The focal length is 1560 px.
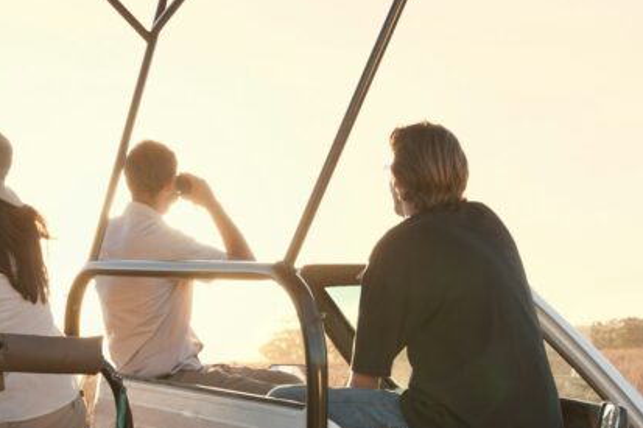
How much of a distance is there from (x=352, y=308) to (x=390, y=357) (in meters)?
1.27

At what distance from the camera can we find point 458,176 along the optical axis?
201 inches

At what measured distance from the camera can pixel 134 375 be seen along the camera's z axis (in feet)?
19.8

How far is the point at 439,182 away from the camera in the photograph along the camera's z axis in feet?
16.7

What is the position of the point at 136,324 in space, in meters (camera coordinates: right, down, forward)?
(-0.73, 0.44, 6.13)

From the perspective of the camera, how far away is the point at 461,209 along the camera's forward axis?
5084 mm

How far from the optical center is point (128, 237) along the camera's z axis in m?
6.65

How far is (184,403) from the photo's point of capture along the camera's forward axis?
217 inches

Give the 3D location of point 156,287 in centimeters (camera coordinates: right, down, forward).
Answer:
(-65, 29, 614)

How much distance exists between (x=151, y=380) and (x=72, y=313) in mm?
580

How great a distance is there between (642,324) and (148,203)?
50.3 meters

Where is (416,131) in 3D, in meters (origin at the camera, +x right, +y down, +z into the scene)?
(0.31, -0.27, 5.15)

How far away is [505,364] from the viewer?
4864mm

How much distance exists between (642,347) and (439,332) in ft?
150

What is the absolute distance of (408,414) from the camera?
483cm

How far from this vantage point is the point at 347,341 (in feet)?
20.3
